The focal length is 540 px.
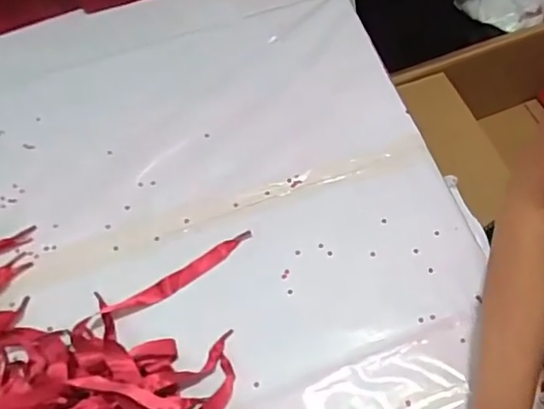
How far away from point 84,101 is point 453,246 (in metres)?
0.545

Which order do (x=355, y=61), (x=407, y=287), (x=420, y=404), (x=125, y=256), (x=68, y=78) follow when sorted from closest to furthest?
(x=420, y=404) < (x=407, y=287) < (x=125, y=256) < (x=355, y=61) < (x=68, y=78)

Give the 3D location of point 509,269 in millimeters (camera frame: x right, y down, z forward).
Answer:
(187, 52, 407)

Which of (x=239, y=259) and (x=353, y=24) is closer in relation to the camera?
(x=239, y=259)

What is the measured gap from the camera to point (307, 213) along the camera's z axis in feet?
2.118

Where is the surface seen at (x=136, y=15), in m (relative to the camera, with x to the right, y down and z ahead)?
(-0.205, -0.296, 0.885)

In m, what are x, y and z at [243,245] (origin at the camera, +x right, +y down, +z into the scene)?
(-0.027, 0.045, 0.639)

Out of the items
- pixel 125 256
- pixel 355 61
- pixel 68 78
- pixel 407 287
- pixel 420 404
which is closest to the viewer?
pixel 420 404

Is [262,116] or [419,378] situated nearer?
[419,378]

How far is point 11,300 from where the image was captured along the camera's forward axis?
0.664 m

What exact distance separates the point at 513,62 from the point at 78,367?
896 millimetres

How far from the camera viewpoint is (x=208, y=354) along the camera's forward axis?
0.586m

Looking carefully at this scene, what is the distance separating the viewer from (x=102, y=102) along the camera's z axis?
31.78 inches

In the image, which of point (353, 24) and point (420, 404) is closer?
point (420, 404)

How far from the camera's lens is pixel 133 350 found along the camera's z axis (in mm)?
595

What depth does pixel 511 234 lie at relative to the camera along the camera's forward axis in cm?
39.8

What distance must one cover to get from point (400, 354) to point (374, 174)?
0.709 feet

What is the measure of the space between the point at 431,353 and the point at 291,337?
0.476 ft

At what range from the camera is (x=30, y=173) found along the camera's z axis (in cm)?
75.6

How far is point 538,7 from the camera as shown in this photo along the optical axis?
112.1 centimetres

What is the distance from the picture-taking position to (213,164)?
696mm

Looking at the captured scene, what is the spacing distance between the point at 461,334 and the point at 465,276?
0.204ft

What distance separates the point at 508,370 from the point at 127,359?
0.365 m
